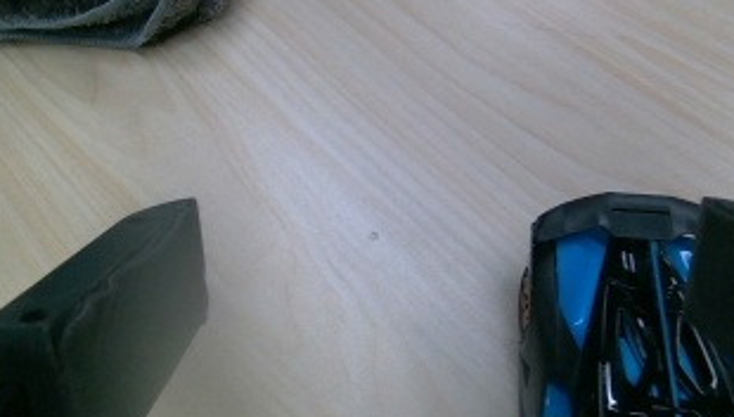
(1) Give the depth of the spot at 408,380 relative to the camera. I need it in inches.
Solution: 6.5 inches
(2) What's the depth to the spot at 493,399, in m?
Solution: 0.161 meters
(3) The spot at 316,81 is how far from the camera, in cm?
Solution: 22.3 centimeters
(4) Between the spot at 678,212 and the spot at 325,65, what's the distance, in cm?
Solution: 15.1 centimeters
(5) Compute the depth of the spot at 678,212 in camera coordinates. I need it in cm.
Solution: 14.8 centimeters
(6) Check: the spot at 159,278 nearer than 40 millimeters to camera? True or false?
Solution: false
